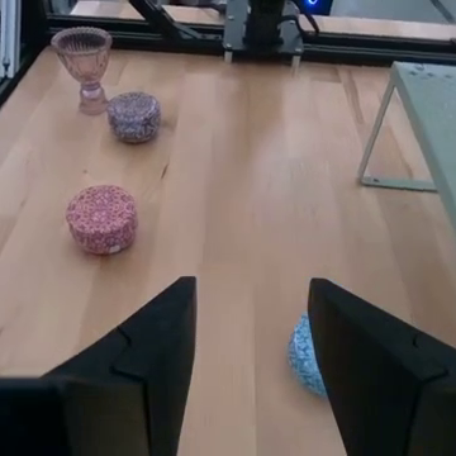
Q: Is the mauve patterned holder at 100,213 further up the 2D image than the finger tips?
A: yes
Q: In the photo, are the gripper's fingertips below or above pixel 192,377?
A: above
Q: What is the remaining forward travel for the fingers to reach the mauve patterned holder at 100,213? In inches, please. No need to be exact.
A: 10 in
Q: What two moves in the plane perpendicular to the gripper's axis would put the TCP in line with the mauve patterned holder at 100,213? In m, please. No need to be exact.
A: 0.12 m to the left and 0.06 m down
